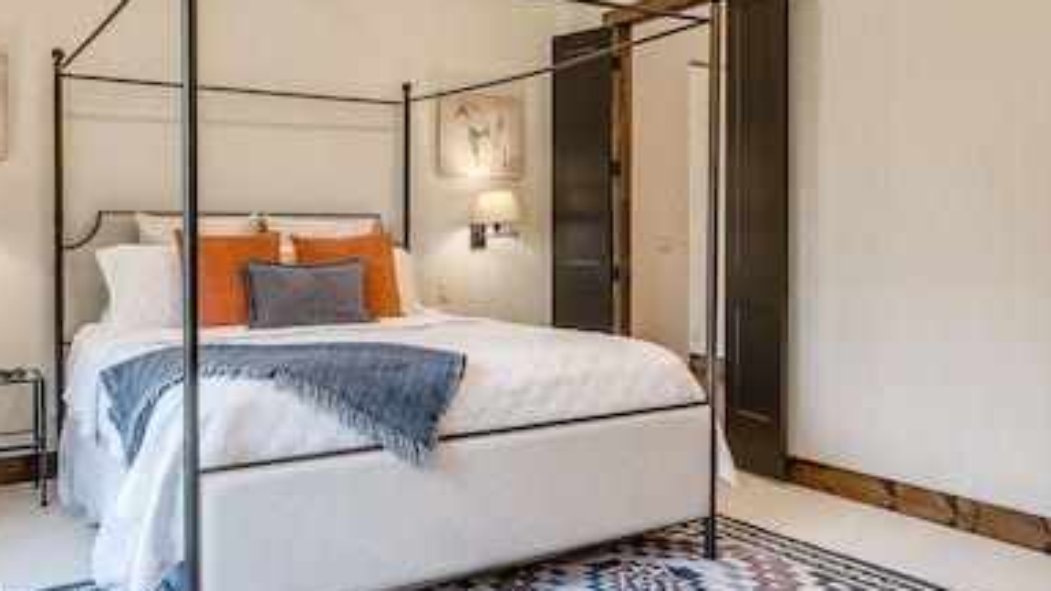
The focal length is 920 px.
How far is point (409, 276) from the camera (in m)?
4.375
